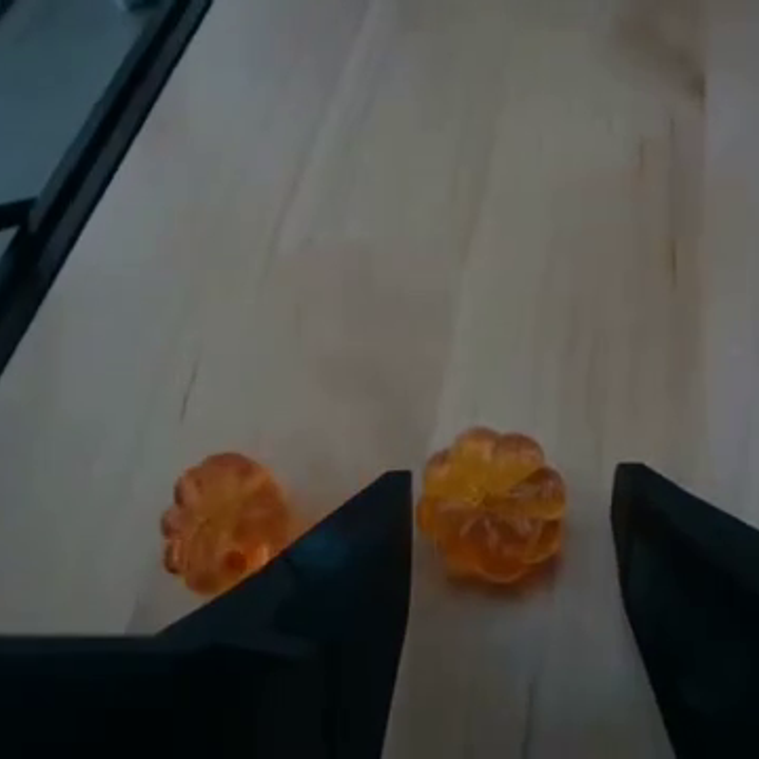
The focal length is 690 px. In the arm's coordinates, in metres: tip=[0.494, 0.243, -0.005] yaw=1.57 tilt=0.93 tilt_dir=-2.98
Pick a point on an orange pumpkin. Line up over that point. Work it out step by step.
Orange pumpkin: at (492, 502)
Going straight down, the gripper lands at: (513, 500)
Gap right in the picture ≈ -0.002 m
Gap up in the picture ≈ -0.003 m
Picture right, in the arm's axes = (cos(yaw), sin(yaw)) = (cos(1.57), sin(1.57)) = (0.001, 1.000)
Picture up, in the arm's axes = (-sin(yaw), cos(yaw)) = (-1.000, 0.001)
Move = gap right × picture right + gap up × picture up = -0.002 × (0.001, 1.000) + (-0.003) × (-1.000, 0.001) = (0.003, -0.002) m
Target = tip + move = (0.494, 0.243) + (0.003, -0.002) = (0.497, 0.241) m
Length of the move = √(0.003² + (-0.002)²) = 0.004 m
Lined up to begin with (within 0.02 m)? 0.004 < 0.02, so yes
